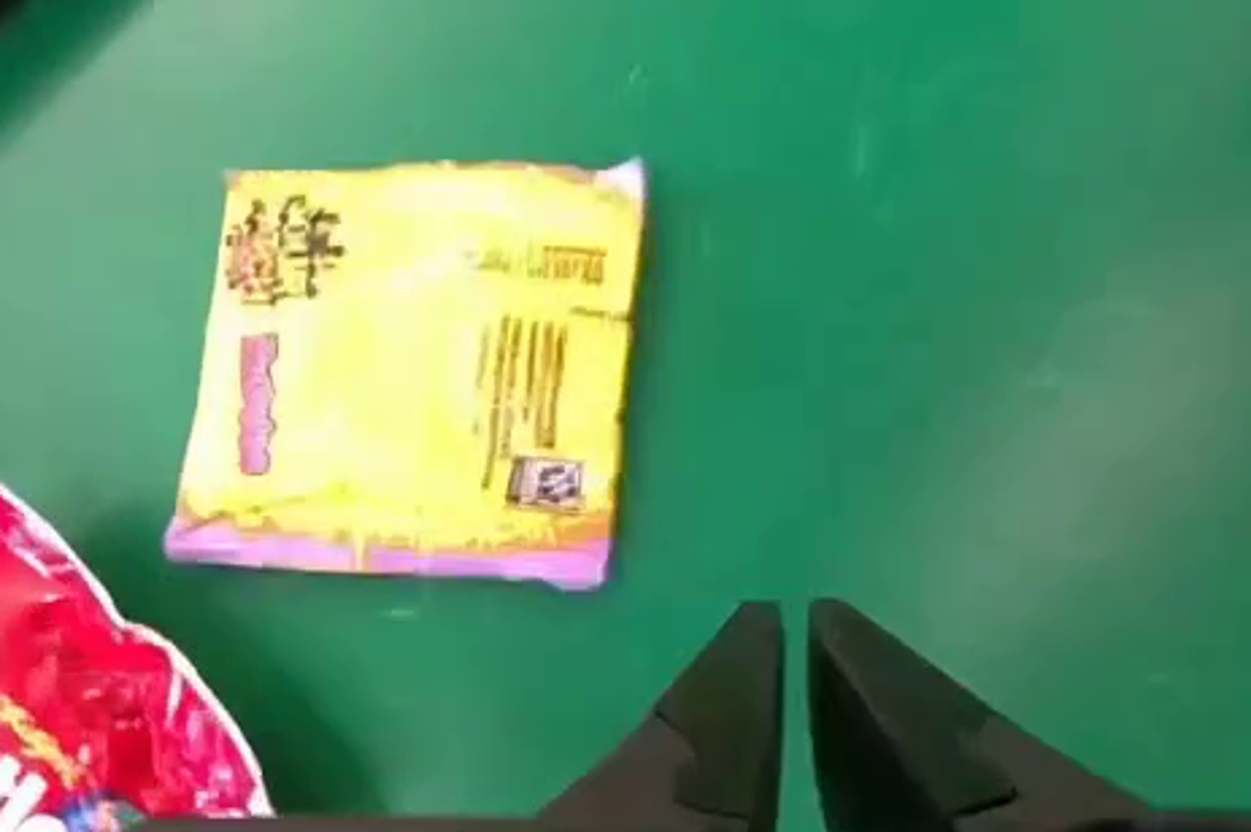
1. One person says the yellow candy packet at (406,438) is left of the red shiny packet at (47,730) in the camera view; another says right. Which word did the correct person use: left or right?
right
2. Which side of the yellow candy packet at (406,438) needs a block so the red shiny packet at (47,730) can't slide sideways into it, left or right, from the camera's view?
left
